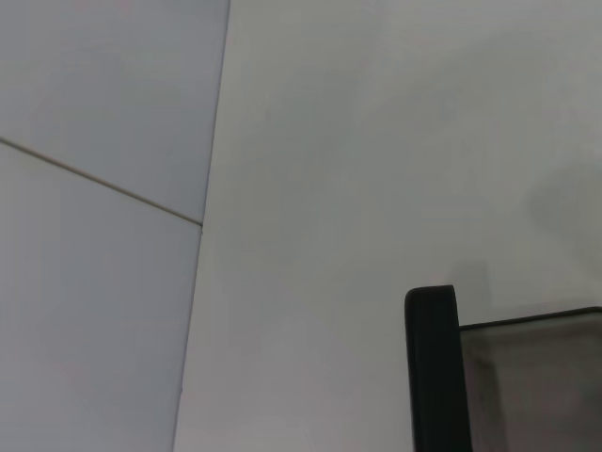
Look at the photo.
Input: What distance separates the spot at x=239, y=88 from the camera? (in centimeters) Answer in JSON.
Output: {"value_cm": 52.2}
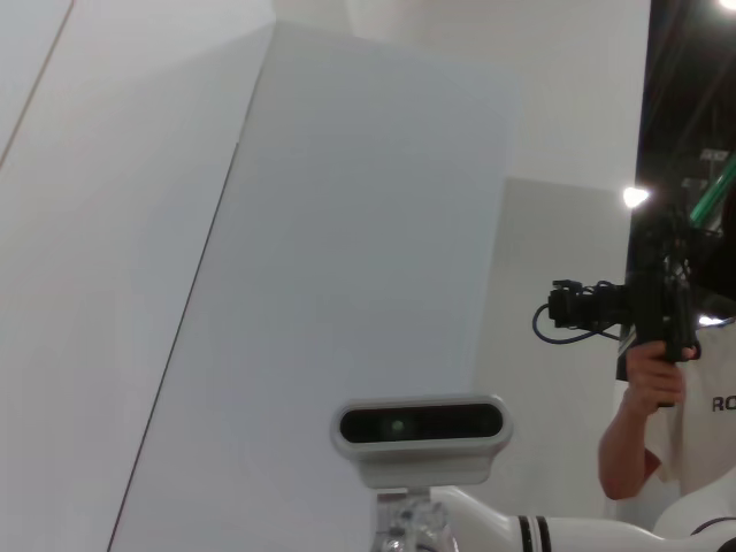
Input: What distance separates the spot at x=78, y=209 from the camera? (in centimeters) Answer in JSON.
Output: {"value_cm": 68.8}
